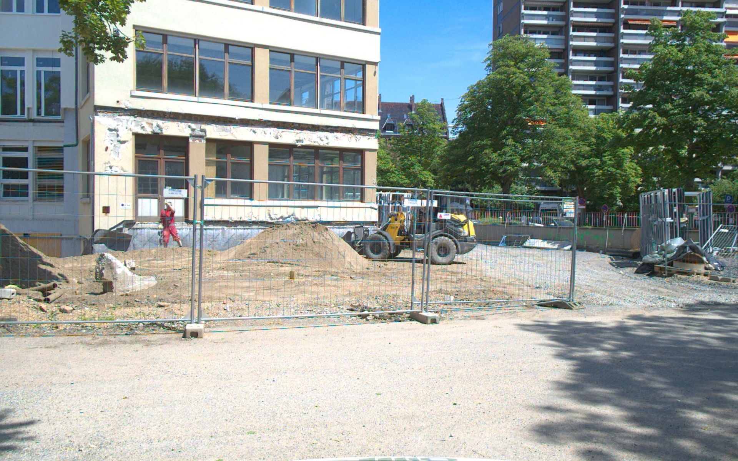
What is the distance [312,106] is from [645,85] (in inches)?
729

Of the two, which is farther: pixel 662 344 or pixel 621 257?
pixel 621 257

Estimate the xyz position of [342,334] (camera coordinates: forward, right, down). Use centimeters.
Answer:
(853, -45, 142)

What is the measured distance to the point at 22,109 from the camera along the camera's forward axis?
98.7 feet

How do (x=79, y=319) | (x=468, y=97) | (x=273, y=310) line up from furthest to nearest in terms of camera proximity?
(x=468, y=97) > (x=273, y=310) > (x=79, y=319)

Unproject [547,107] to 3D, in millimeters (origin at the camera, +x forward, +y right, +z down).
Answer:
(41313, 11448, -7587)

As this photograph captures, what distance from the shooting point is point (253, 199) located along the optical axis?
28.4m

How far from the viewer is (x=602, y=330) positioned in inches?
362

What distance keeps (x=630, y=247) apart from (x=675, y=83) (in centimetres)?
783

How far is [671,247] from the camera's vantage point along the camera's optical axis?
1830 cm

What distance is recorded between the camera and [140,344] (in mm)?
7526

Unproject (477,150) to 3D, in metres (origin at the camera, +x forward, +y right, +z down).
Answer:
(39.39, 6.52, -4.62)

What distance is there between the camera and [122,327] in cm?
841

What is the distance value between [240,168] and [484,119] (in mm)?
17338

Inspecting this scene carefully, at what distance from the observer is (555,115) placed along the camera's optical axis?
42184mm

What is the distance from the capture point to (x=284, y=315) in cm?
985

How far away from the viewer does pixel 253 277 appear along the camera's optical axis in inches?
601

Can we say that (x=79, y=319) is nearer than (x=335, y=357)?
No

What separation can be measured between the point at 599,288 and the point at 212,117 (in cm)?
1867

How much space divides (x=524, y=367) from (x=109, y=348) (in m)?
4.79

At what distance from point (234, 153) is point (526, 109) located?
1878cm

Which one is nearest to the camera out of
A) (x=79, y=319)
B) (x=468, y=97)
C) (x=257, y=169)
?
(x=79, y=319)

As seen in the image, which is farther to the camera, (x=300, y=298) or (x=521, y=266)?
(x=521, y=266)
